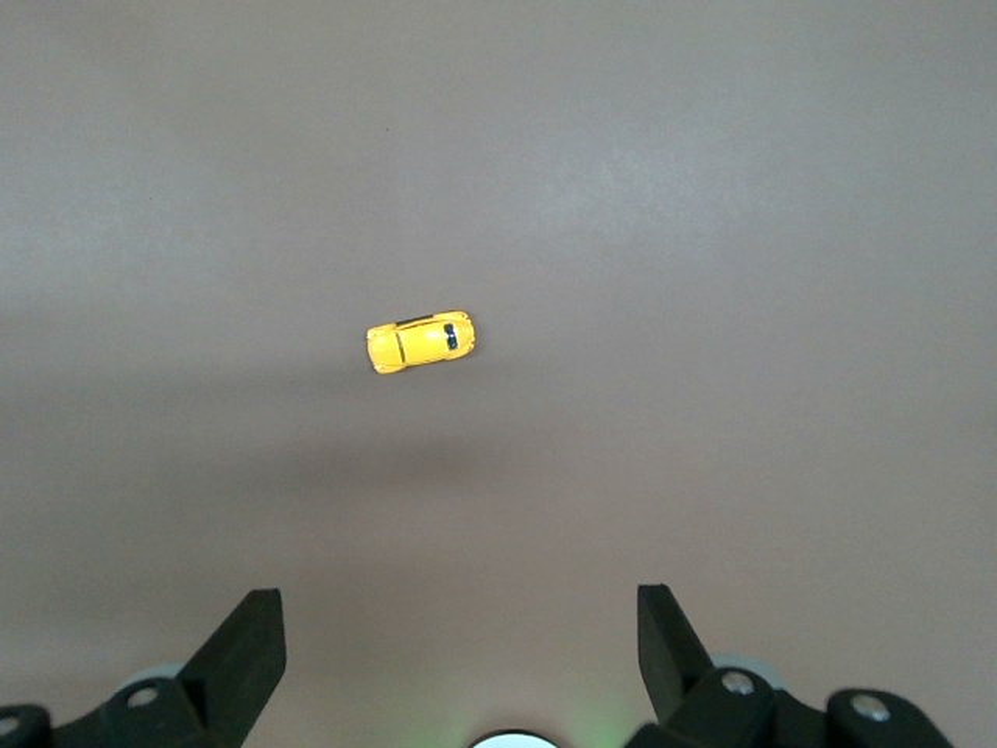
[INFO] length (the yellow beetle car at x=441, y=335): 4.1 inches
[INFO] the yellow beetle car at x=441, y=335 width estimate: 1.8 inches
